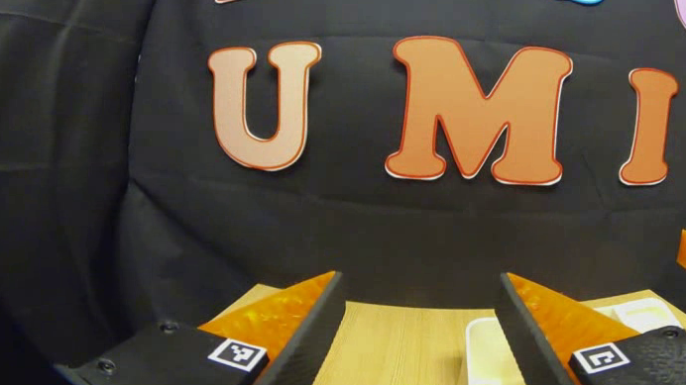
Guess how far pixel <382, 363> is from the lens. No need to be exact.
I'd say 559 mm.
Tell me the distance between the camera and pixel <480, 365>. No need to be exact.
About 421 mm.
Where along the depth axis is pixel <452, 57>, counting from the camera? No need to be exact.
Close to 565 mm.
distance from pixel <480, 365> to pixel <382, 363>? No need to be exact.
That's roughly 209 mm.
camera to pixel <380, 43> distance pls
No need to be exact.
Maybe 615 mm.
What's the range from the camera to pixel <284, 353>? No need to be exact.
It's 88 mm away.
What's the depth of pixel <404, 90> in this frame? No need to be exact.
Close to 625 mm.
Depth reading at pixel <631, 208>? No need to be exact.
Depth: 519 mm.
